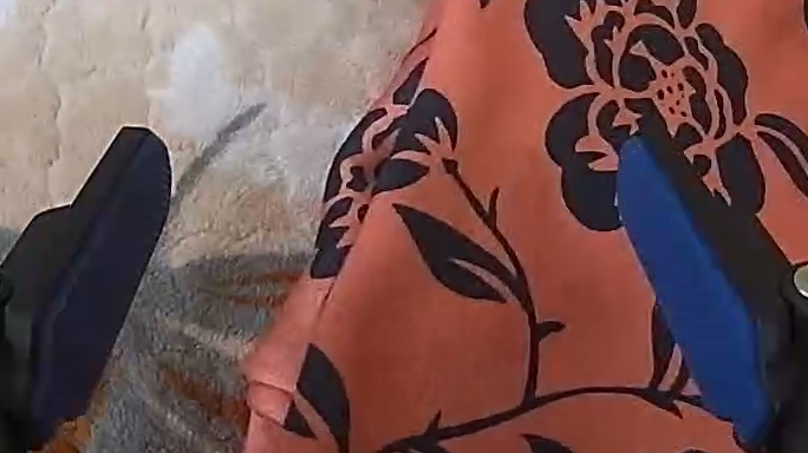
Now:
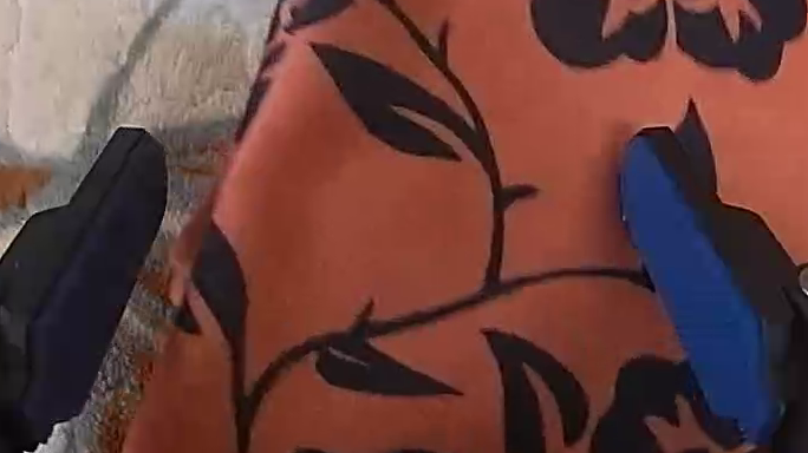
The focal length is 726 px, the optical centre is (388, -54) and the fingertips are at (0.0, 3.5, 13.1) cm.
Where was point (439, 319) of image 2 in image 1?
[491, 426]
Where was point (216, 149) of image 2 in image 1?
[259, 281]
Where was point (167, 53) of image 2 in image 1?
[213, 192]
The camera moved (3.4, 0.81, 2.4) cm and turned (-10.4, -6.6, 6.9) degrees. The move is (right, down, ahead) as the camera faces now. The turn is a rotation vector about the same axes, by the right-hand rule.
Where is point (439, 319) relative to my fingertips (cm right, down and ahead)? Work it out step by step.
Same point in image 1: (491, 426)
Lens distortion: too large to triangulate
Depth by eye ≈ 9.7 cm
Right of the camera ≈ 0.7 cm
Down from the camera ≈ 5.5 cm
Offset = (right, down, depth) - fingertips = (0.7, 5.5, 9.7) - (0.0, 3.5, 13.1) = (0.7, 2.0, -3.4) cm
Between the fingers? maybe
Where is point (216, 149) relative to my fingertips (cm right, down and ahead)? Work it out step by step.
Same point in image 1: (259, 281)
Lens distortion: large, but it mostly cancels out here
With the camera's turn undone = (259, 281) rotated by (10.4, 6.6, -6.9) degrees = (380, 137)
Disparity in x = 380 - 216 = 164 px
Pixels from centre = 380 - 388 = -8 px
Depth = (focal length · move right - pixels from centre · move ahead) / disparity = (726 · 3.4 - (-8) · 2.4) / 164 = (2468.4 - (-19.2)) / 164 = 2487.6 / 164 = 15.2 cm
Right of the camera ≈ -3.8 cm
Down from the camera ≈ 4.5 cm
Offset = (right, down, depth) - fingertips = (-3.8, 4.5, 15.2) - (0.0, 3.5, 13.1) = (-3.8, 1.0, 2.1) cm
Between the fingers? no
